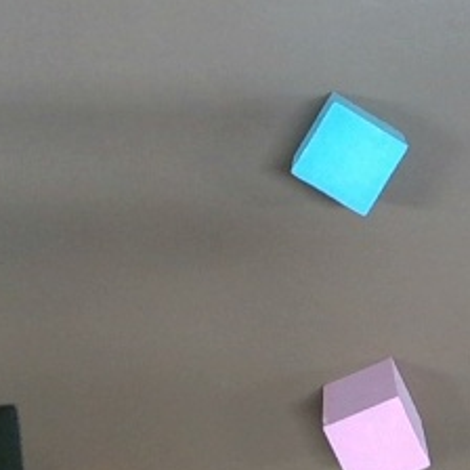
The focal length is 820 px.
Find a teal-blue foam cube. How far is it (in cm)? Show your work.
Position in the image: (349, 154)
Edge pixels: (308, 130), (390, 178)
Apparent size = √((390 - 308)² + (178 - 130)²) = 95 px
Physical size ≈ 6.5 cm
Depth = focal length · physical size / apparent size = 820 · 6.5 / 95 = 56.1 cm
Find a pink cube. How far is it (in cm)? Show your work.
Position in the image: (374, 426)
Edge pixels: (332, 445), (415, 409)
Apparent size = √((415 - 332)² + (445 - 409)²) = 90 px
Physical size ≈ 6.5 cm
Depth = focal length · physical size / apparent size = 820 · 6.5 / 90 = 59.2 cm
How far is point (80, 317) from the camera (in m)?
0.634
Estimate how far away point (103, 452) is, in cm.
65.1
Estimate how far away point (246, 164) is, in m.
0.616
